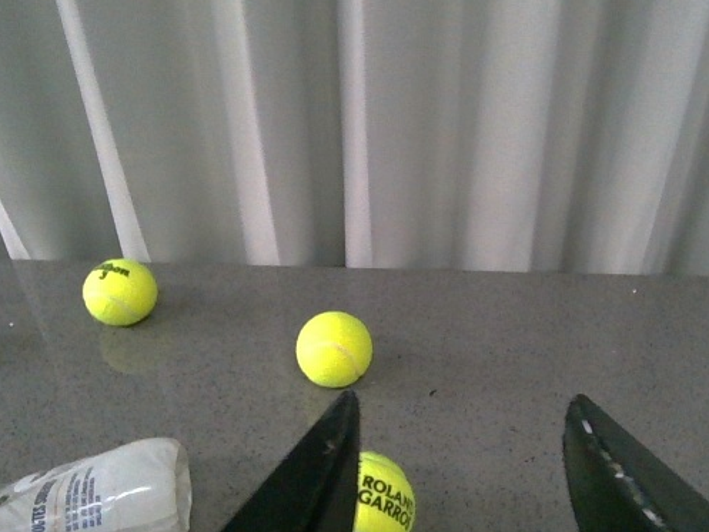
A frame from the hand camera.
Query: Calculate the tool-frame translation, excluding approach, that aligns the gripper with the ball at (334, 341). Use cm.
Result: Left 7.0 cm / down 21.9 cm
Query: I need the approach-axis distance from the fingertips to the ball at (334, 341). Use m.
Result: 0.319 m
